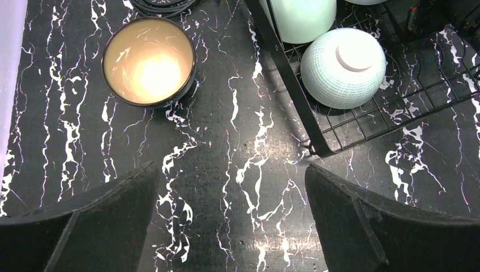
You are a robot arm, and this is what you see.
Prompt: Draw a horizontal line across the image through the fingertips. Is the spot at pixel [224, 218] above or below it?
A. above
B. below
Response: B

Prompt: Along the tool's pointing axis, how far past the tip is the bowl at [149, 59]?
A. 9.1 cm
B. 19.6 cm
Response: B

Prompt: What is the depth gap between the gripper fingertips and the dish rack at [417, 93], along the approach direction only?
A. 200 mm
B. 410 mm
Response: A

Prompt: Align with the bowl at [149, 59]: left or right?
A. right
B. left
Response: B

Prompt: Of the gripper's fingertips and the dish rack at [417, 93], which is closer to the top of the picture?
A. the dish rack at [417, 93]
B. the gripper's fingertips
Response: A

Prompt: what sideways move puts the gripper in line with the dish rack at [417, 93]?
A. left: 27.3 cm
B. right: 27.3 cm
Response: B

